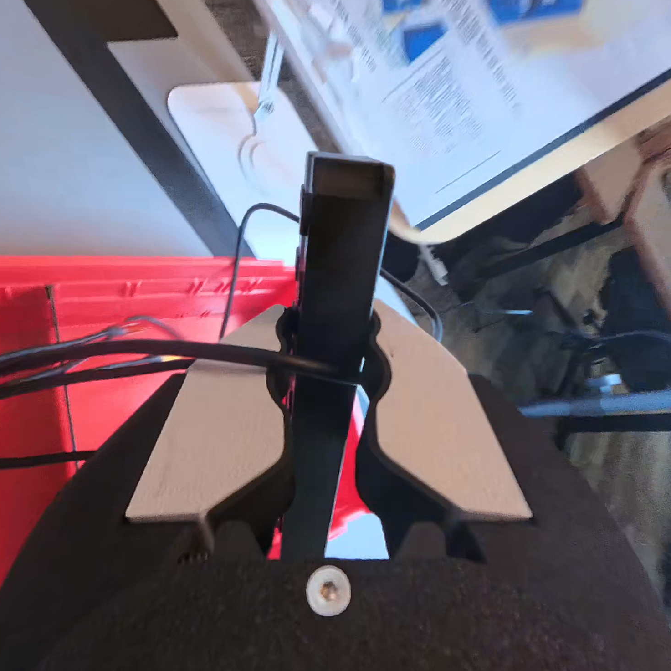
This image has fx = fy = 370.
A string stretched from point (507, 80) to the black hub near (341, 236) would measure 0.24 m.
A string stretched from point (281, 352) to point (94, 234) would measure 0.30 m.
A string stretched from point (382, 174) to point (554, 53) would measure 0.24 m.
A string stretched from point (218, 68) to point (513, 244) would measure 2.09 m.
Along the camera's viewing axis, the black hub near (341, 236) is 0.10 m out.
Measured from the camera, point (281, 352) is 0.10 m away.
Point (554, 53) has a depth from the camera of 0.24 m.
